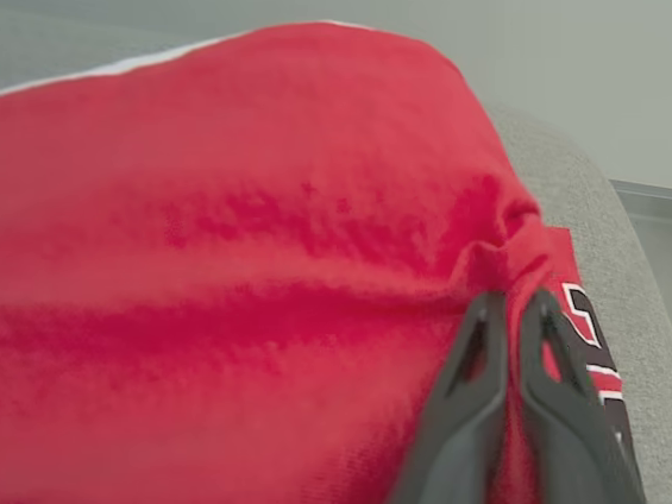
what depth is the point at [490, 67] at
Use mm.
approximately 603 mm
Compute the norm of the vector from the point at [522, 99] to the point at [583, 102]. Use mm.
approximately 77 mm
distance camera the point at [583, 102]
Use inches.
approximately 25.1 in
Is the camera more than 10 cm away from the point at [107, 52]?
yes
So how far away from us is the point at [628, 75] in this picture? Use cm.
approximately 60.3 cm
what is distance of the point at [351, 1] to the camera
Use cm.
approximately 55.6 cm
